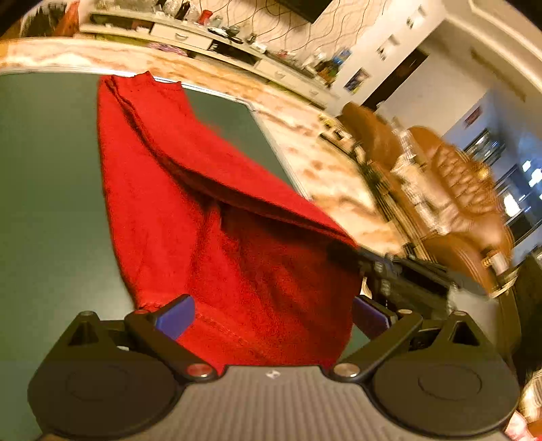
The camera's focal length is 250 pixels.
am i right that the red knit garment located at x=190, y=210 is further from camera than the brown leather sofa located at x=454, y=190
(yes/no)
no
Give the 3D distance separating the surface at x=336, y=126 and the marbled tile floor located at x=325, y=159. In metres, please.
0.442 metres
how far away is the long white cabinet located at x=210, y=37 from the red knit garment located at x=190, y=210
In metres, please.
1.916 metres
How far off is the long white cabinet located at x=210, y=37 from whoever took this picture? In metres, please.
1.434 metres
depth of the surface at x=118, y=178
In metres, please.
0.220 metres
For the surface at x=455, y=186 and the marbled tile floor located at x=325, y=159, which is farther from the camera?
the surface at x=455, y=186
